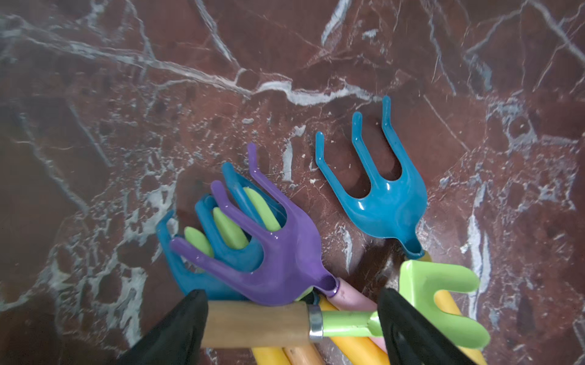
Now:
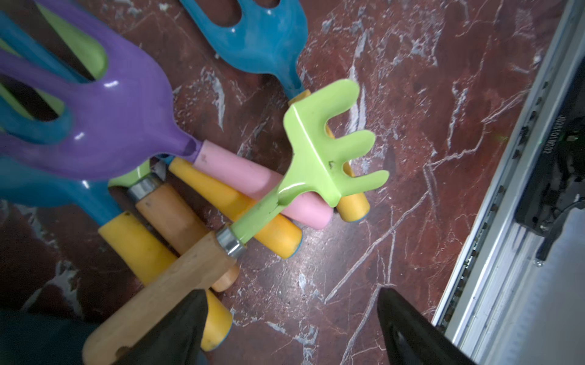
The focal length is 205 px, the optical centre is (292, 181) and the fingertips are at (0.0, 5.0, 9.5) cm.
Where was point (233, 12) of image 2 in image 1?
[360, 179]
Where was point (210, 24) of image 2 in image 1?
[345, 194]
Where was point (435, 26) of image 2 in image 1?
[566, 171]
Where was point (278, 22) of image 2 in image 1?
[399, 192]
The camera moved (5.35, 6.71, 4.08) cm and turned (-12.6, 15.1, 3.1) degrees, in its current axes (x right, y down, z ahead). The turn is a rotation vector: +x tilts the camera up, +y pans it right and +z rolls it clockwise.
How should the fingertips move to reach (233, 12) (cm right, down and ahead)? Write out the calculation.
Match in image 1: (360, 179)
Lens distortion: small, but non-square pixels can throw off triangulation
Estimated depth ≈ 14.4 cm
Right of the camera ≈ -4.1 cm
Down from the camera ≈ -11.2 cm
From the fingertips = (right, down, depth) - fingertips = (-4.1, -11.2, 14.4) - (0.0, 5.0, 9.5) = (-4.1, -16.2, 4.9) cm
Would closing now pinch that exact spot? no
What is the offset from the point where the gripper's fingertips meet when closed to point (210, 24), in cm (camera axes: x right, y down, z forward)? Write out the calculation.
Match in image 1: (345, 194)
Lens distortion: small, but non-square pixels can throw off triangulation
Estimated depth ≈ 12.8 cm
Right of the camera ≈ -5.1 cm
Down from the camera ≈ -9.2 cm
From the fingertips = (right, down, depth) - fingertips = (-5.1, -9.2, 12.8) - (0.0, 5.0, 9.5) = (-5.1, -14.2, 3.3) cm
Would closing now pinch that exact spot? no
